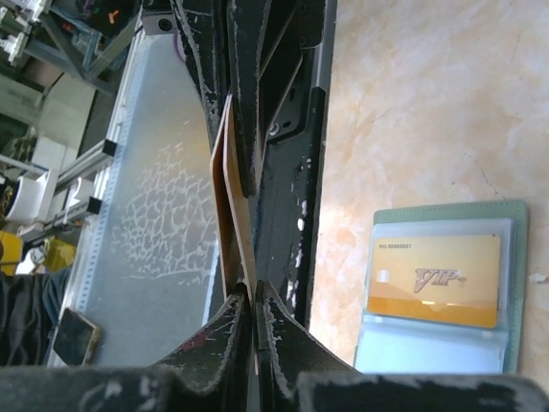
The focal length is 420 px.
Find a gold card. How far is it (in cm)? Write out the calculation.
Pixel: (433, 272)
Edges: (370, 272), (498, 281)
Size in pixels = sqrt((498 - 370)^2 + (281 - 272)^2) = 128 px
Actual size: about 8.3 cm
Depth = focal length * actual size / size in pixels = 420 * 8.3 / 128 = 27.2 cm
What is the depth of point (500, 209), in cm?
25.0
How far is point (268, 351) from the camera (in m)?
0.086
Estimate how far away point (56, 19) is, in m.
3.480
